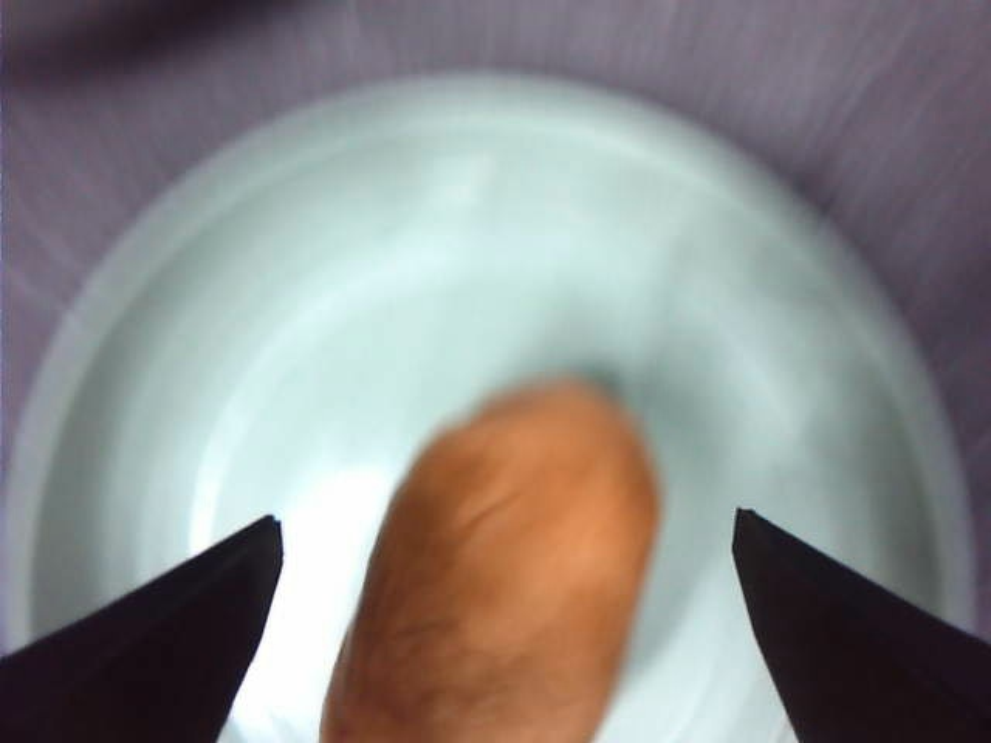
The potato: nearer than 3.9 centimetres to the end effector's fingertips? Yes or no? Answer: Yes
